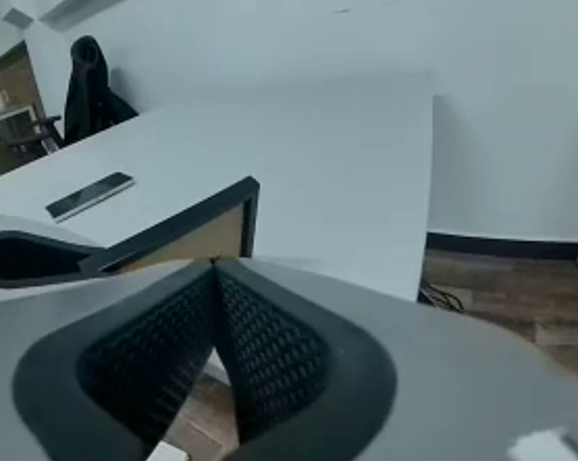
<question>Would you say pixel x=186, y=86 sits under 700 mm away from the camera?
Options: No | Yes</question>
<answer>No</answer>
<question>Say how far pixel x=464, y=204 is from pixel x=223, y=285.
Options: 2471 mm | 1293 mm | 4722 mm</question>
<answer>1293 mm</answer>
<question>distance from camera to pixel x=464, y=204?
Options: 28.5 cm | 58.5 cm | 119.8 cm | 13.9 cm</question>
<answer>119.8 cm</answer>
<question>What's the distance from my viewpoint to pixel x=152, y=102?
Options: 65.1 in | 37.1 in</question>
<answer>65.1 in</answer>
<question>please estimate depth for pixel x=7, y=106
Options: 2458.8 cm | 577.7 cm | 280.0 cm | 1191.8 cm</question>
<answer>280.0 cm</answer>
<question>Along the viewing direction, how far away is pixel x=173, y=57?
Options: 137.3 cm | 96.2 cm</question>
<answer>137.3 cm</answer>
